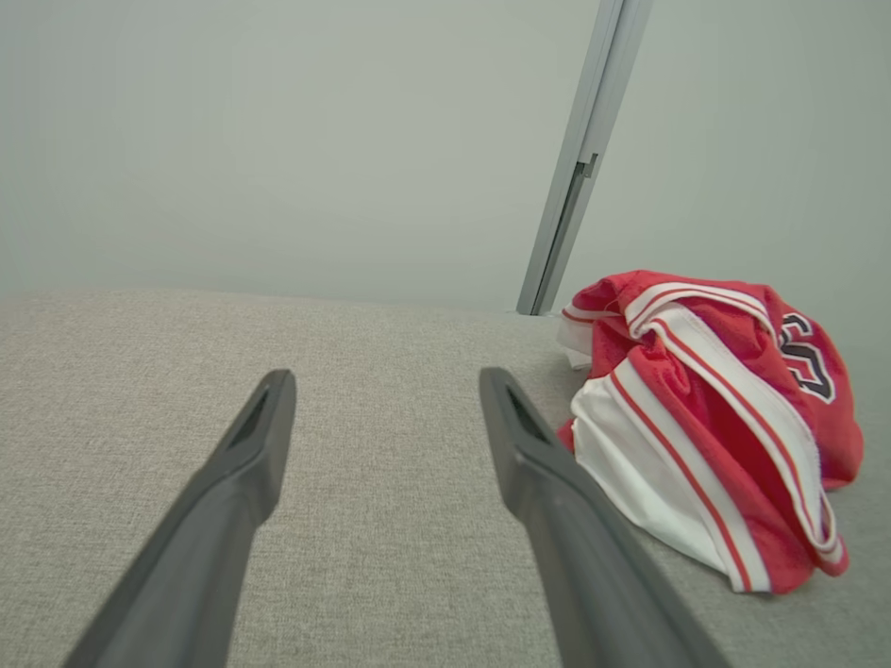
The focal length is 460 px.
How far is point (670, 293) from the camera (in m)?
0.250
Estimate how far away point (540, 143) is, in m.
0.658
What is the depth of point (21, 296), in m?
0.423
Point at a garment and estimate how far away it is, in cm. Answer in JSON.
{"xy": [719, 414], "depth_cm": 23.2}
